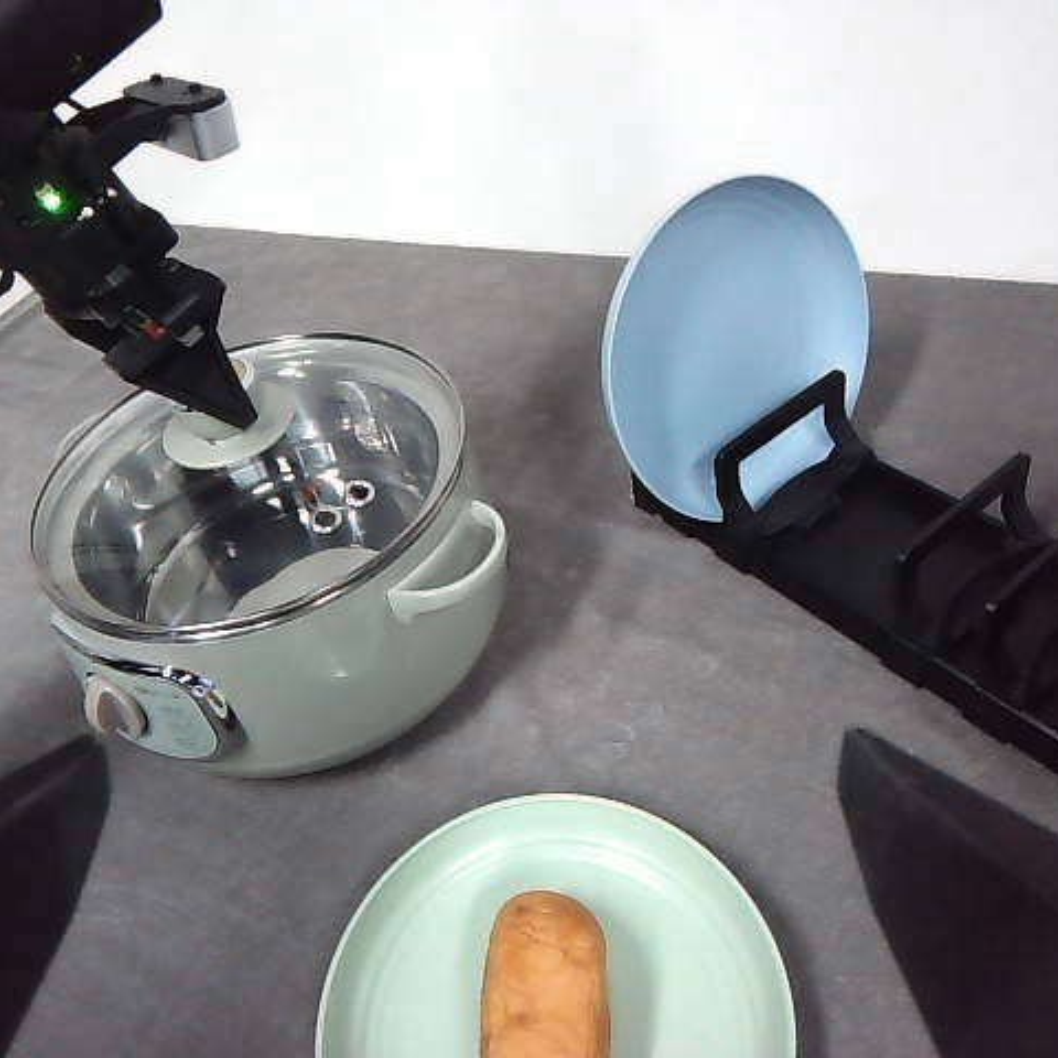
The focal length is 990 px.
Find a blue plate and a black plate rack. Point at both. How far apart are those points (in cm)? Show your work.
Blue plate: at (741, 298), depth ≈ 60.3 cm
Black plate rack: at (918, 594), depth ≈ 51.8 cm
Difference across the image ≈ 18.5 cm
Depth difference = 60.3 − 51.8 = 8.5 cm
Total distance = √(difference across the image² + depth difference²) = √(18.5² + 8.5²) = 20.4 cm
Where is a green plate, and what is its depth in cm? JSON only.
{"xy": [697, 964], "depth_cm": 44.1}
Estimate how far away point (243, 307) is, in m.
0.952
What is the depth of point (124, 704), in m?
0.490
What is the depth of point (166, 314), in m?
0.445
